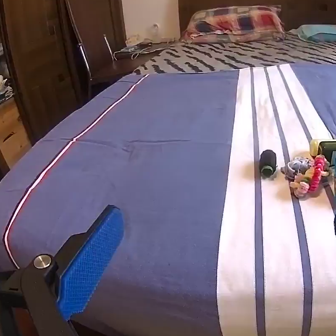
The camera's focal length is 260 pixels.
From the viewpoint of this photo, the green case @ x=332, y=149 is 0.349 metres away.
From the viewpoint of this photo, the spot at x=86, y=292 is 0.085 metres away.
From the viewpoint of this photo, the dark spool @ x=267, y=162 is 0.380 metres away.
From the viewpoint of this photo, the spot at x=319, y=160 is 0.327 metres away.
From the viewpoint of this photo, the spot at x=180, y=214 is 0.365 metres away.
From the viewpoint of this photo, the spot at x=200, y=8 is 1.703 metres away.
